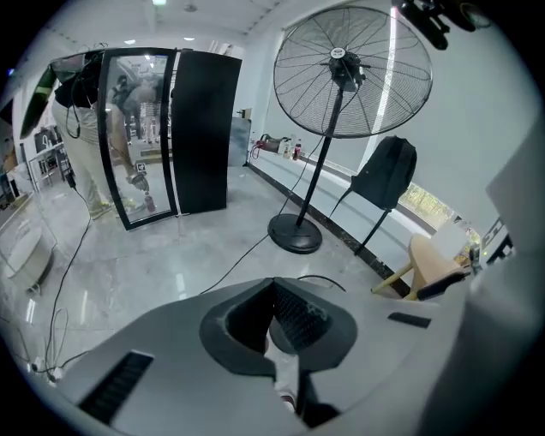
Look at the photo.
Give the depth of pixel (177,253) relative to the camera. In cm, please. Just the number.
59.4
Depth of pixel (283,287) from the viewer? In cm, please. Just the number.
8.9
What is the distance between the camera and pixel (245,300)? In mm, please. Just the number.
72
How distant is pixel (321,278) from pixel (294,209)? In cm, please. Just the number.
71.8
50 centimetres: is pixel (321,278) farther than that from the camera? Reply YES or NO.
YES
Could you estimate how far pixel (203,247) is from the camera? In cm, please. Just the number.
67.0
